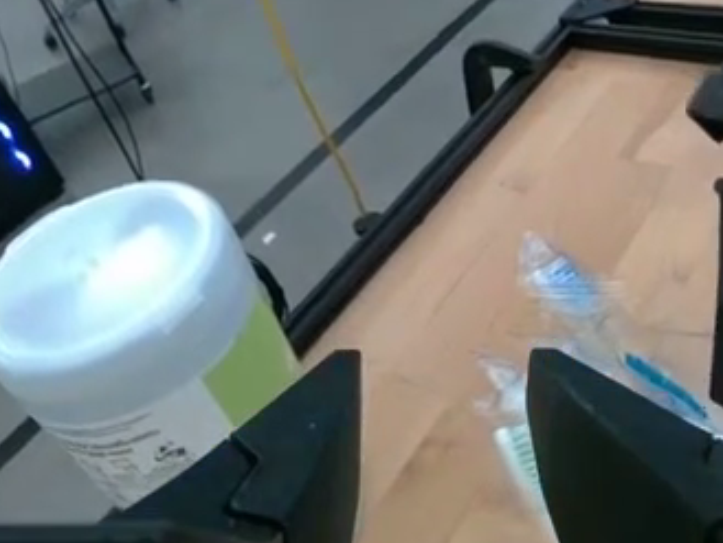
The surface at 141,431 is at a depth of 26.6 cm.
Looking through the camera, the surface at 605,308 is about 46.7 cm away.
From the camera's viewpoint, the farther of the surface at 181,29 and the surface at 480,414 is the surface at 181,29.
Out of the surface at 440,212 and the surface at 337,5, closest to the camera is the surface at 440,212.
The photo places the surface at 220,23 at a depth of 327.7 cm.
